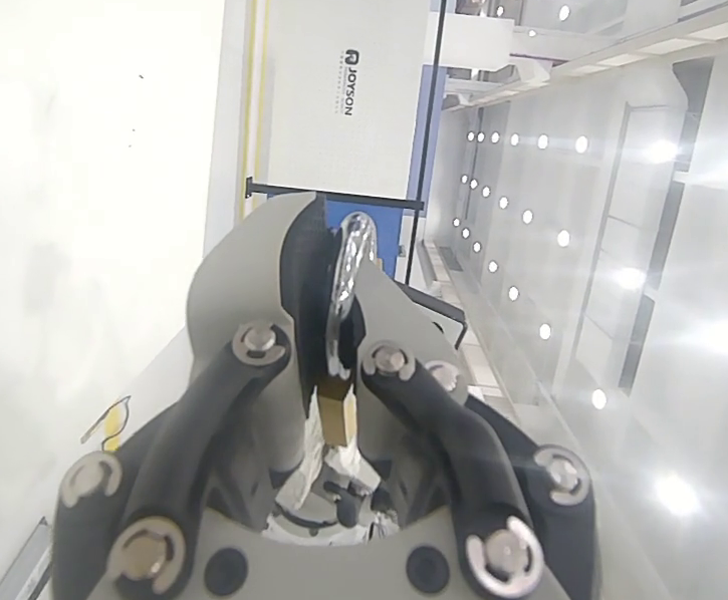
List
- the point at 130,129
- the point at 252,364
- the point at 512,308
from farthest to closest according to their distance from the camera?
the point at 512,308, the point at 130,129, the point at 252,364

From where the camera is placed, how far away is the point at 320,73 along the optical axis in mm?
2866

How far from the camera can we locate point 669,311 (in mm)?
4123

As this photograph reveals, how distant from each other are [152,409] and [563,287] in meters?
4.919

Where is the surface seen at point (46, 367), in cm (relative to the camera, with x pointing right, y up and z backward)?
(-24.6, -5.3, -36.4)

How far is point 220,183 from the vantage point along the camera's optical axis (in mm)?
2779

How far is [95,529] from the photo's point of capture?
0.228 feet

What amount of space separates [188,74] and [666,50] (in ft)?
16.445

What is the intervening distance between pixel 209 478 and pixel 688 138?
16.239 ft

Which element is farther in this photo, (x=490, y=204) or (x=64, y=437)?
(x=490, y=204)

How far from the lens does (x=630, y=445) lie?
460.1cm

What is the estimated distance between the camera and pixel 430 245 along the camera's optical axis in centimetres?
715.7

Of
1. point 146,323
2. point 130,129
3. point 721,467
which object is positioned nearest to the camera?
point 130,129

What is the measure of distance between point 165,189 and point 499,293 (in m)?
6.787

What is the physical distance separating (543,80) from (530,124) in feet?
2.368

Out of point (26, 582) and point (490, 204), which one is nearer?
point (26, 582)

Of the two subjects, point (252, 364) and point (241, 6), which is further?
point (241, 6)

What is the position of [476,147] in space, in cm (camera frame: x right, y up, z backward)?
(158.4, 213.0, -661.1)

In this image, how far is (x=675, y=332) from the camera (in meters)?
4.075

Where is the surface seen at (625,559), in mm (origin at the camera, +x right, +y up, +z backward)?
(2370, -2355, -4621)

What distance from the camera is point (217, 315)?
105 millimetres

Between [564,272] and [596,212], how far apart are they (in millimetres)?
847

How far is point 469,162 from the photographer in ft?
21.914
